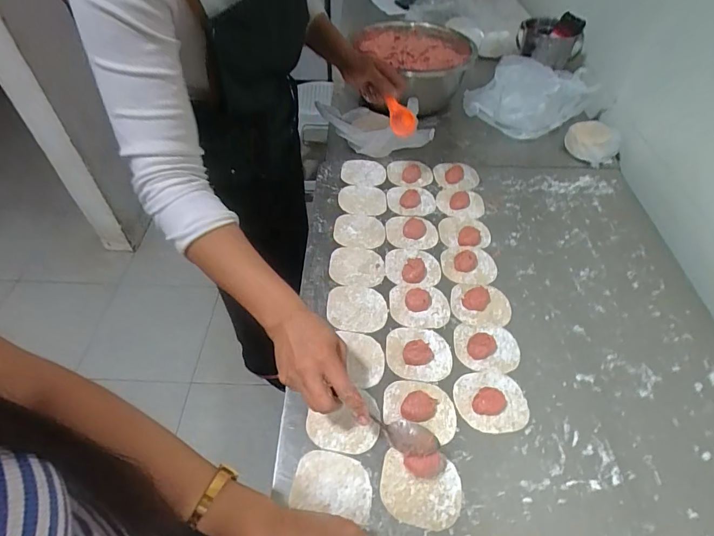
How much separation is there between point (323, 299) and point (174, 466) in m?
0.314

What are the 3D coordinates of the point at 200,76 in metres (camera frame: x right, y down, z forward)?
(-0.230, -0.280, 0.610)

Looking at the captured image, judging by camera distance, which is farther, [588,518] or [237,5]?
[237,5]

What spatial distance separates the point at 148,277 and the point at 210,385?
60.1cm

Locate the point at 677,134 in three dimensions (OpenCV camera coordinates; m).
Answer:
(0.565, -0.235, 0.735)

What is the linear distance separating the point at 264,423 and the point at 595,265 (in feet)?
3.422

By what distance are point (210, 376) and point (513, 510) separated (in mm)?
1165

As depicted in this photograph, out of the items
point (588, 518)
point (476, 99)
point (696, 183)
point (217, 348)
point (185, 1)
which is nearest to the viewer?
point (588, 518)

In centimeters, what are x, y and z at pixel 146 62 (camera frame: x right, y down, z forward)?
(-22.6, -22.0, 44.7)

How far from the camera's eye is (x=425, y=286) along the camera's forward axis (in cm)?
63.1

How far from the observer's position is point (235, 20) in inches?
21.77

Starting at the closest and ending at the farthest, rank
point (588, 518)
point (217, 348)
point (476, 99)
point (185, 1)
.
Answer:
1. point (588, 518)
2. point (185, 1)
3. point (476, 99)
4. point (217, 348)

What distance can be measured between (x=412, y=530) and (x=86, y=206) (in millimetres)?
1692

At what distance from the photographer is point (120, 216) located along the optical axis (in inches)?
62.28

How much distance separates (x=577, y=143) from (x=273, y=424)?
1.120 metres

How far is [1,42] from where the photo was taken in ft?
3.916

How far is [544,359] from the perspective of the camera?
559 mm

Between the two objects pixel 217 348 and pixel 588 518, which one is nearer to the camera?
pixel 588 518

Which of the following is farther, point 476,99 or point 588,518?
point 476,99

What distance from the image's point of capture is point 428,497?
1.473ft

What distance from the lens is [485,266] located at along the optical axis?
66.7 centimetres

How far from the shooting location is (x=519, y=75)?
2.927ft

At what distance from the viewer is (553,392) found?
1.742 feet
